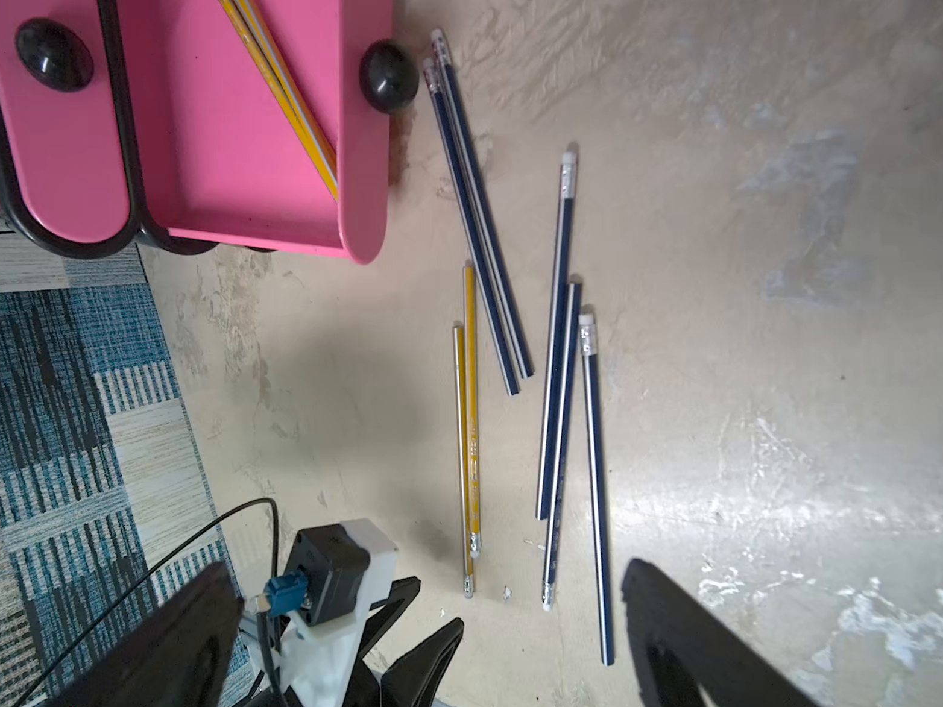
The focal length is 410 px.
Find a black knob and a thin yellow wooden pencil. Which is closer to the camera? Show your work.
Black knob: pixel (55, 56), depth ~ 21.0 cm
Thin yellow wooden pencil: pixel (469, 272), depth ~ 25.1 cm
Comparison: 21.0 < 25.1
Closer: black knob
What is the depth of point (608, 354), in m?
0.21
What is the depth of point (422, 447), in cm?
31.4
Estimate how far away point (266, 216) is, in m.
0.29
